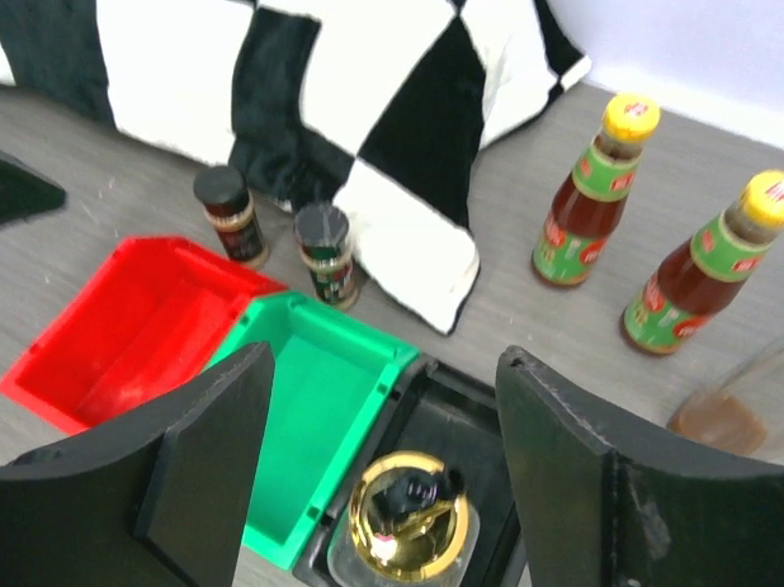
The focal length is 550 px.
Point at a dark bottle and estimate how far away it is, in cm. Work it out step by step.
Location: (593, 193)
Endpoints: (566, 179), (624, 202)
Span in pixels = √((624 − 566)² + (202 − 179)²) = 62 px
Real span ≈ 4.3 cm
Distance from the camera = focal length × real span ÷ span in pixels = 550 × 4.3 ÷ 62 = 38.1 cm
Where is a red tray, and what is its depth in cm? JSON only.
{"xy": [133, 339], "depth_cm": 47.2}
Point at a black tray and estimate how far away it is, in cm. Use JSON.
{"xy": [435, 421], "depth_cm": 43.3}
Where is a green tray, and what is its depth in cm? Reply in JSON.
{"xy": [343, 361], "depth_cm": 45.9}
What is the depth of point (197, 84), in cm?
45.6
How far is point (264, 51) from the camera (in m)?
0.42
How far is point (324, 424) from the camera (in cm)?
43.4
